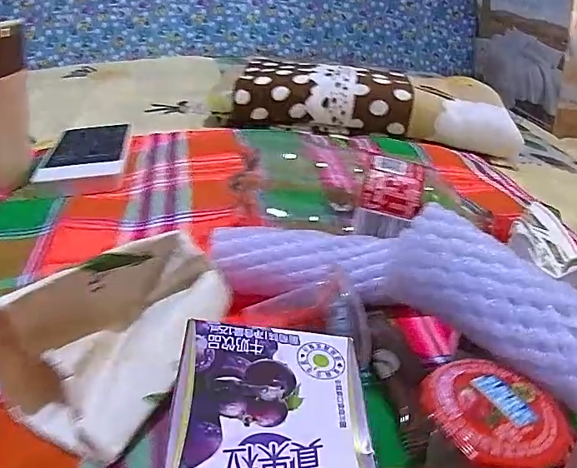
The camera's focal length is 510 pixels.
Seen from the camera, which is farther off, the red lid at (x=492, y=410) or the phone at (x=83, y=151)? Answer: phone
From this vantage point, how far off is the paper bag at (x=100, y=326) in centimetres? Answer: 18.1
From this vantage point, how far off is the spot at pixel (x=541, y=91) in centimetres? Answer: 122.4
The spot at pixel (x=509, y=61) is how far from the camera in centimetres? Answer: 131.9
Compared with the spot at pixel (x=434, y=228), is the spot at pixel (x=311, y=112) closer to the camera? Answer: no
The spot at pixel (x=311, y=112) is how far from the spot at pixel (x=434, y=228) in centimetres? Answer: 64.8
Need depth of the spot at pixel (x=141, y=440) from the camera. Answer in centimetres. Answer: 16.0
